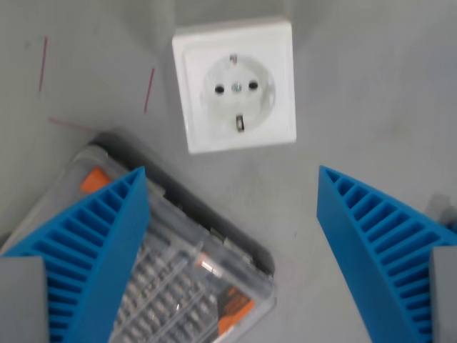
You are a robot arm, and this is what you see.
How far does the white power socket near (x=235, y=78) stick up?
0.049 m
